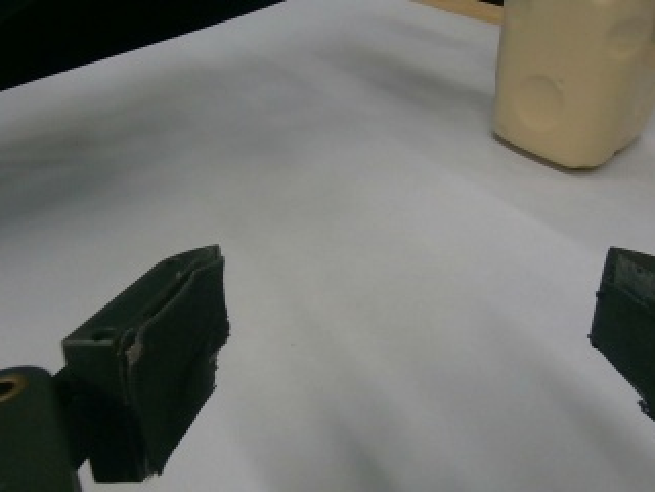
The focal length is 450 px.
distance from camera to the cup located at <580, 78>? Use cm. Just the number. 22
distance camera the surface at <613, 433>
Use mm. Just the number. 159
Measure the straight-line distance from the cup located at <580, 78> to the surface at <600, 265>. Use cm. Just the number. 10
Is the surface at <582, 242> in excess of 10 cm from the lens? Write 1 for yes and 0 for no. 1
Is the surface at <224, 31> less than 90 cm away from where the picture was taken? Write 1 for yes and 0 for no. 1
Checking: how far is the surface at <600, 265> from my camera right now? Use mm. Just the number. 214
